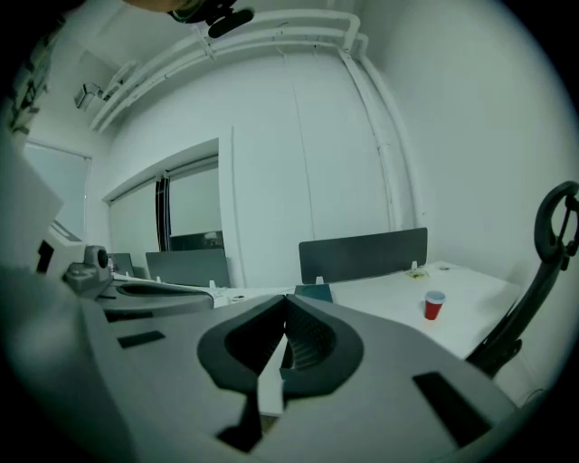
Is the spot at pixel (274, 282) or the spot at pixel (327, 248) the nearer one?
a. the spot at pixel (274, 282)
b. the spot at pixel (327, 248)
-> b
Is the spot at pixel (407, 250) or the spot at pixel (354, 140) the nearer one?
a. the spot at pixel (407, 250)
b. the spot at pixel (354, 140)
-> a
I want to know how far the spot at pixel (296, 269) is from the camera.
a. 48.9 cm
b. 82.8 cm
c. 140.1 cm
-> b
Distance, the spot at pixel (407, 250) to the spot at pixel (289, 256)?
a. 153.0 cm
b. 71.6 cm
-> b
depth from camera for the spot at pixel (223, 164)
a. 81.5 cm
b. 30.2 cm
c. 18.4 cm
d. 49.6 cm
-> a
